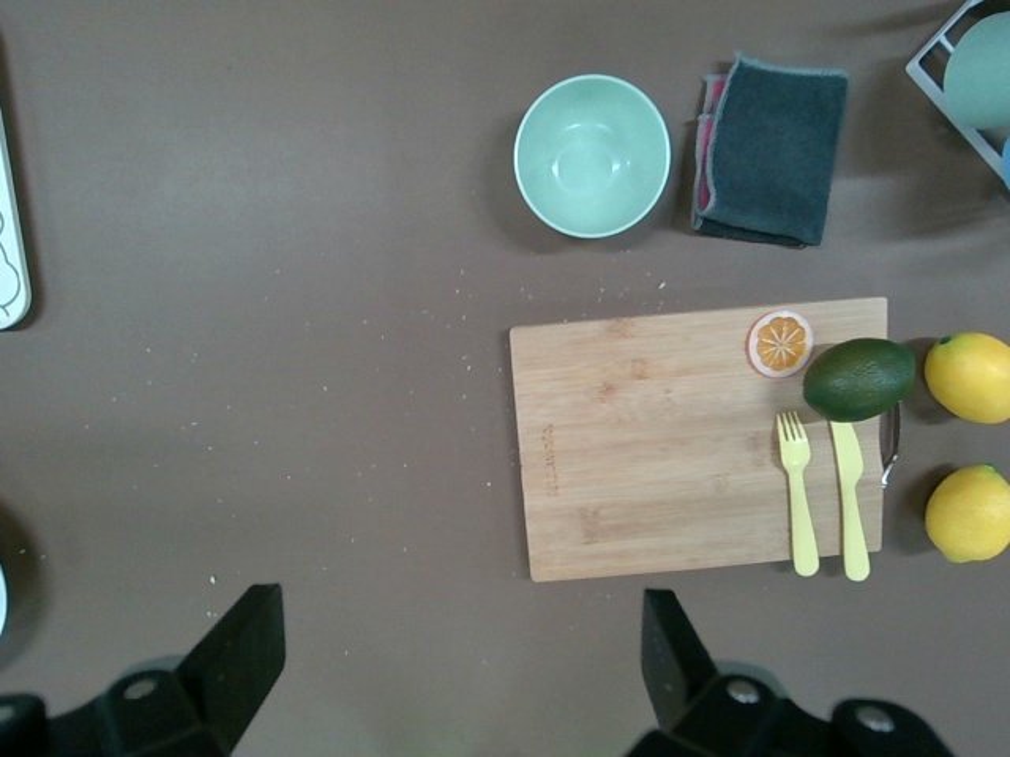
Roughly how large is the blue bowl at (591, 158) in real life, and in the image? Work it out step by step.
Real size ≈ 12.0 cm
Edge pixels: (592, 74), (592, 237)
Size in the image = 237 - 74 = 163 px
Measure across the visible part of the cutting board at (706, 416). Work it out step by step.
Real size ≈ 23.7 cm
Edge pixels: (697, 312), (719, 565)
Size in the image = √((719 - 697)² + (565 - 312)²) = 254 px
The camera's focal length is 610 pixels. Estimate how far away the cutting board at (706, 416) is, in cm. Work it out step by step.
Distance = focal length × real size / size in the image = 610 × 23.7 / 254 = 56.9 cm
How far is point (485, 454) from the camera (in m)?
0.562
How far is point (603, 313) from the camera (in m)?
0.539
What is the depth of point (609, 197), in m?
0.503
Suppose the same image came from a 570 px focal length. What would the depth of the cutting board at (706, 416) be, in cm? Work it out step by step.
Distance = focal length × real size / size in the image = 570 × 23.7 / 254 = 53.2 cm
